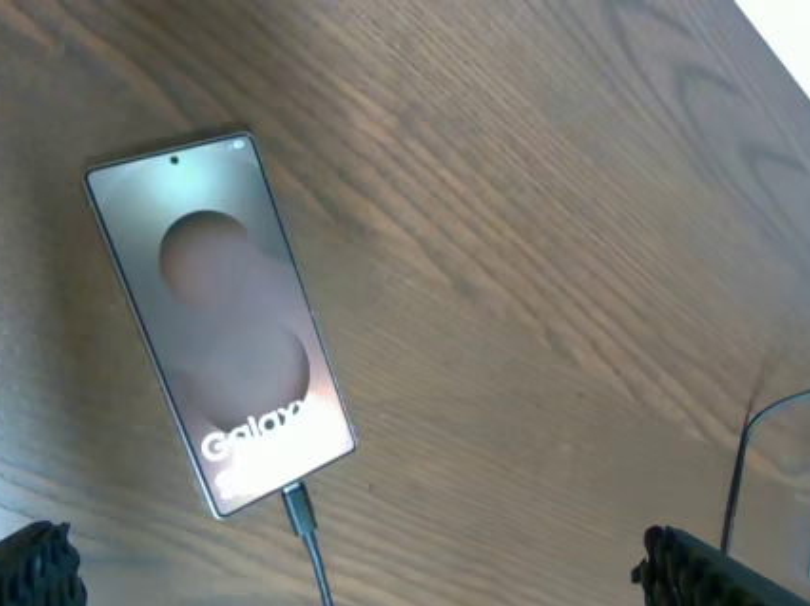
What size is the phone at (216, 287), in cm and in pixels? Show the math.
Physical size ≈ 16.0 cm
Edge pixels: (165, 151), (290, 484)
Size in the image = √((290 - 165)² + (484 - 151)²) = 356 px
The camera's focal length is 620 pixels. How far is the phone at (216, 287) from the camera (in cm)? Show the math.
Distance = focal length × physical size / size in the image = 620 × 16.0 / 356 = 27.9 cm
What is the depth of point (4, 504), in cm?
24.1
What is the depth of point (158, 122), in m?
0.27
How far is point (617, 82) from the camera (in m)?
0.43
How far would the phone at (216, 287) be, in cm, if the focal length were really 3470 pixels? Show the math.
Distance = focal length × physical size / size in the image = 3470 × 16.0 / 356 = 156.0 cm
